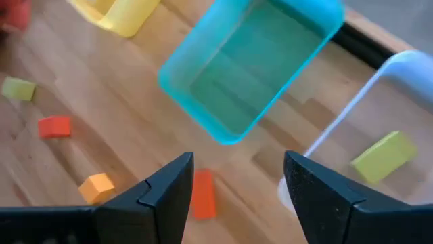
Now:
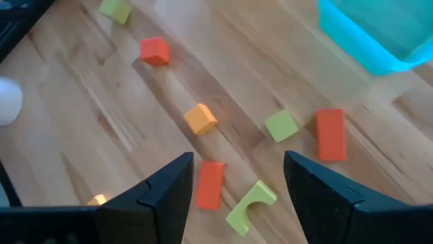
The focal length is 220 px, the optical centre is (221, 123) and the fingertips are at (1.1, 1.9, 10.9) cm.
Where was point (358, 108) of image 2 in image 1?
[226, 165]
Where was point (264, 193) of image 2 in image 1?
out of view
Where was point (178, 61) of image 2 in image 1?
[79, 132]
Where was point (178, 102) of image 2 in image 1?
[81, 170]
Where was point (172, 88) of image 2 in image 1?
[76, 157]
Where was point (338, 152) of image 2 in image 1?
[207, 210]
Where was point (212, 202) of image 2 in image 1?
out of view
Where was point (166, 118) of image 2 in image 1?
[72, 186]
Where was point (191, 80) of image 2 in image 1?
[90, 150]
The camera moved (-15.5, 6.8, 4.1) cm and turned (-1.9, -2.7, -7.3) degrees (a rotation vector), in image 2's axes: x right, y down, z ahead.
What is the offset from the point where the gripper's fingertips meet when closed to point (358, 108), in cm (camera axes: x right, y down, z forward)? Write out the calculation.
Same point in image 1: (226, 165)
Lens distortion: small
Without the rotation = (226, 165) rotated by (1.9, 2.7, 7.3) degrees = (231, 159)
Parallax in x = 231 - 358 = -127 px
Pixels from centre = 231 - 221 = 10 px
Depth = (focal length * move right - pixels from centre * move ahead) / parallax = (220 * (-15.5) - 10 * 4.1) / (-127) = (-3410 - 41) / (-127) = -3451 / (-127) = 27.2 cm
Right of the camera ≈ 17.2 cm
Down from the camera ≈ -1.9 cm
Offset = (right, down, depth) - fingertips = (17.2, -1.9, 27.2) - (1.1, 1.9, 10.9) = (16.1, -3.8, 16.3) cm
Would closing now pinch that exact spot? no
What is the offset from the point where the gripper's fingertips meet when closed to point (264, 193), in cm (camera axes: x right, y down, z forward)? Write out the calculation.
Same point in image 1: out of view, so can't triangulate
Estimated depth ≈ 26.1 cm
Right of the camera = (x - centre x) * depth / focal length = (264 - 221) * 26.1 / 220 = 5.1 cm
Down from the camera = (y - centre y) * depth / focal length = (193 - 123) * 26.1 / 220 = 8.3 cm
Offset = (right, down, depth) - fingertips = (5.1, 8.3, 26.1) - (1.1, 1.9, 10.9) = (4.0, 6.4, 15.2) cm
Would closing now pinch that exact spot? no
